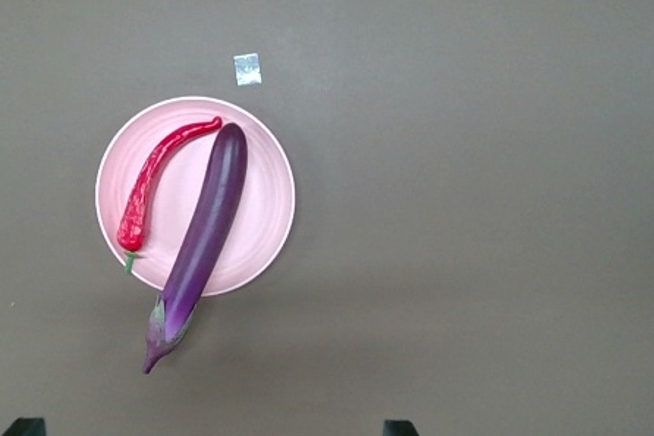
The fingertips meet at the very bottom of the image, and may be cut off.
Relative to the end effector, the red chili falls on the left.
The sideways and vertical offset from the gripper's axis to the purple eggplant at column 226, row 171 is 2cm to the left and 7cm up.
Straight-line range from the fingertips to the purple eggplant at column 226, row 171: 40cm.
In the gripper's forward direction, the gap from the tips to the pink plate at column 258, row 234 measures 41cm.
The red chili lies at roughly 56cm from the camera.
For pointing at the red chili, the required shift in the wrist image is up.
